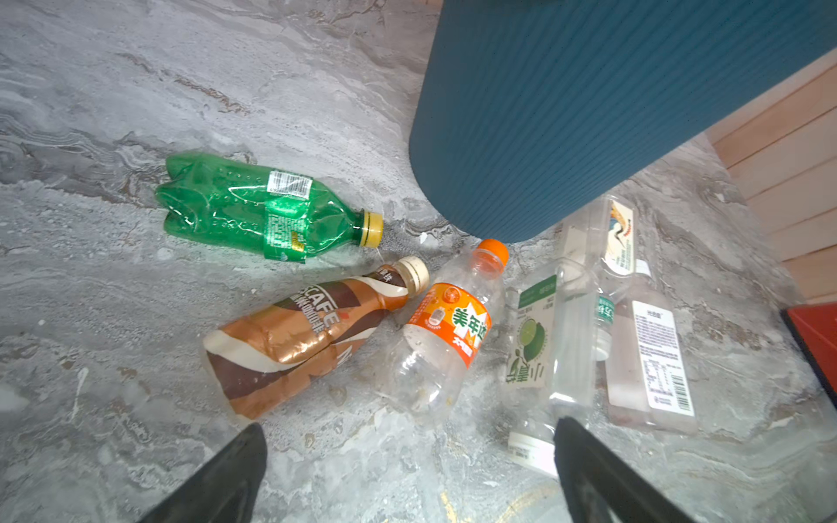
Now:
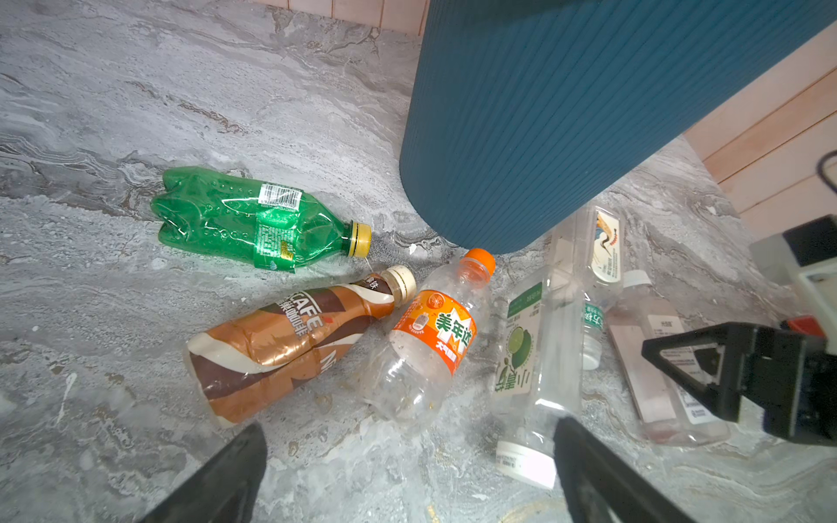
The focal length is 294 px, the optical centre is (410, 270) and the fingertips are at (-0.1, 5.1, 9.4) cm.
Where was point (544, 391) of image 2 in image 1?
[558, 385]
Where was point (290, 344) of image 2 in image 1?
[307, 340]
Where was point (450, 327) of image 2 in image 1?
[467, 322]
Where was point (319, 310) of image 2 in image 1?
[335, 305]
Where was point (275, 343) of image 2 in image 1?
[292, 340]
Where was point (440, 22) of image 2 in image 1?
[451, 6]
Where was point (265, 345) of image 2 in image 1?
[282, 343]
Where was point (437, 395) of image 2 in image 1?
[453, 390]
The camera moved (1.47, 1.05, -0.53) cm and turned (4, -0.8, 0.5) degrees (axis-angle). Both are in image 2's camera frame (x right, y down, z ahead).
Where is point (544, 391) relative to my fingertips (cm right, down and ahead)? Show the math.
Same point in image 1: (558, 385)
Lens distortion: small
With the camera's turn undone = (558, 385) rotated by (-4, 0.8, -0.5) degrees = (569, 409)
Shift in x = 569 - 544 = 25 px
Pixels from centre = 569 - 410 = 159 px
Depth = (focal length × move right - pixels from centre × move ahead) / shift = (294 × 1.47 - 159 × (-0.53)) / 25 = (432.18 - (-84.27)) / 25 = 516.45 / 25 = 20.7 cm
Right of the camera ≈ 9.4 cm
Down from the camera ≈ 8.0 cm
Offset = (right, down, depth) - fingertips = (9.4, 8.0, 20.7) - (-0.1, 5.1, 9.4) = (9.5, 2.9, 11.3) cm
Between the fingers? no
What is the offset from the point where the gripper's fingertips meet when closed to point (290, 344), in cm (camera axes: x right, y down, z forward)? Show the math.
Same point in image 1: (307, 340)
Lens distortion: small
With the camera's turn undone = (307, 340) rotated by (-4, 0.8, -0.5) degrees = (310, 363)
Shift in x = 310 - 290 = 20 px
Pixels from centre = 310 - 410 = -100 px
Depth = (focal length × move right - pixels from centre × move ahead) / shift = (294 × 1.47 - (-100) × (-0.53)) / 20 = (432.18 - 53) / 20 = 379.18 / 20 = 19.0 cm
Right of the camera ≈ -7.7 cm
Down from the camera ≈ 4.4 cm
Offset = (right, down, depth) - fingertips = (-7.7, 4.4, 19.0) - (-0.1, 5.1, 9.4) = (-7.6, -0.7, 9.6) cm
Between the fingers? no
